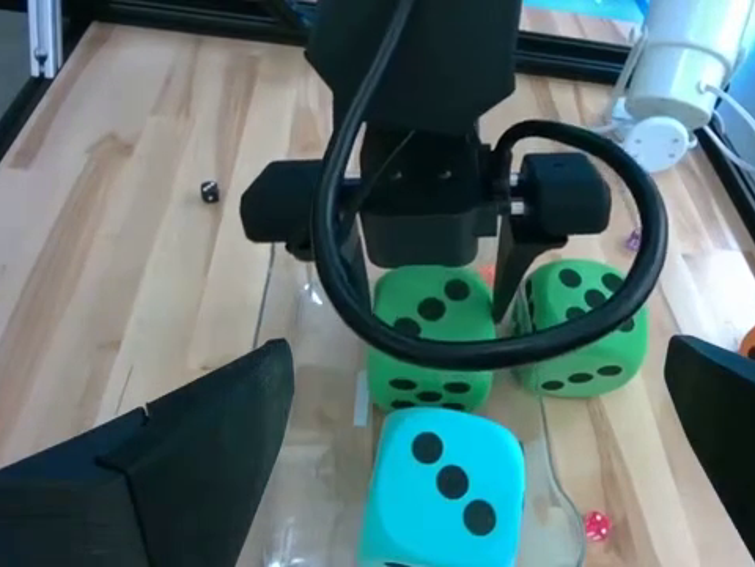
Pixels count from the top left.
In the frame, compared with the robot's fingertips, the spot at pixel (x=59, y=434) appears lower.
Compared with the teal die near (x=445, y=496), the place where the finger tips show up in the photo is higher.
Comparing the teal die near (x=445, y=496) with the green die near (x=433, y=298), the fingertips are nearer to the teal die.
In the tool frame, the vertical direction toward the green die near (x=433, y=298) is down.
